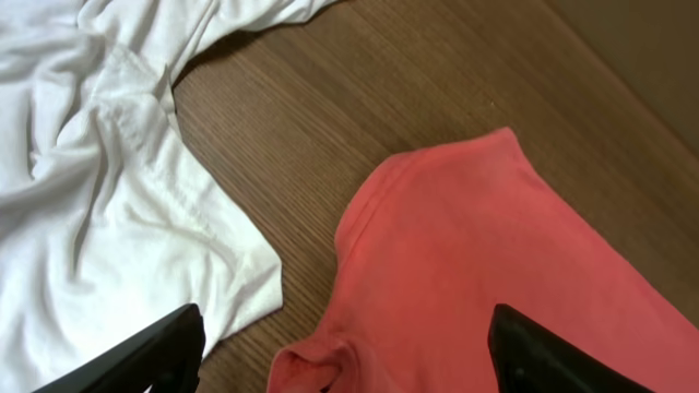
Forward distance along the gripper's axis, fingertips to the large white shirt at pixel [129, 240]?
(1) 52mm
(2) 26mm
(1) 52mm
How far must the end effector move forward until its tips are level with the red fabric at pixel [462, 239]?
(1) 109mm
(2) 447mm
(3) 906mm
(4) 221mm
(1) 109mm
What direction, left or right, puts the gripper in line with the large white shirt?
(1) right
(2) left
(2) left
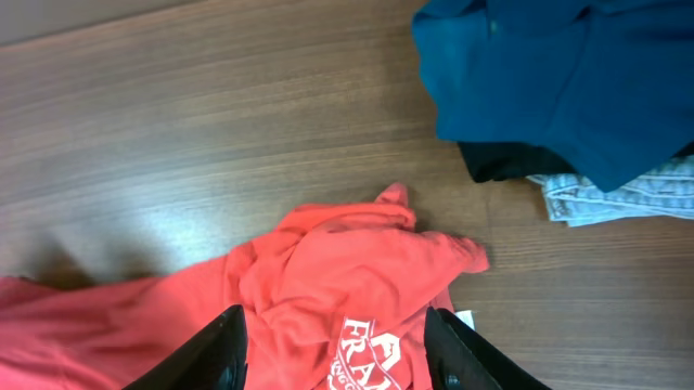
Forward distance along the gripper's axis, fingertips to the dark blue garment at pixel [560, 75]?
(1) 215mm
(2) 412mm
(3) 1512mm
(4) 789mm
(1) 215mm
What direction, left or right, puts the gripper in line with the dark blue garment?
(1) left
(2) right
(2) right
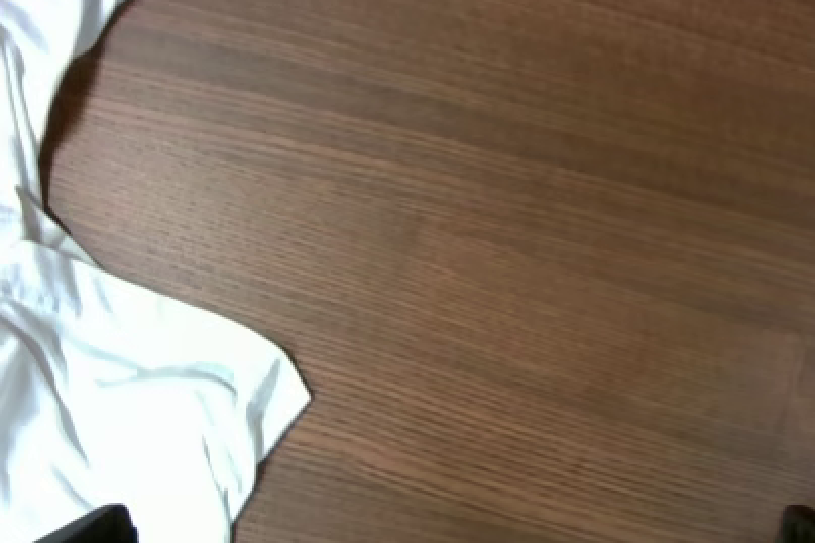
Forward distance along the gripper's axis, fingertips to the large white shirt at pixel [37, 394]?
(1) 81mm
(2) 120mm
(2) 120mm
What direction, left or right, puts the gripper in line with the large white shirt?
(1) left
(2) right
(1) left
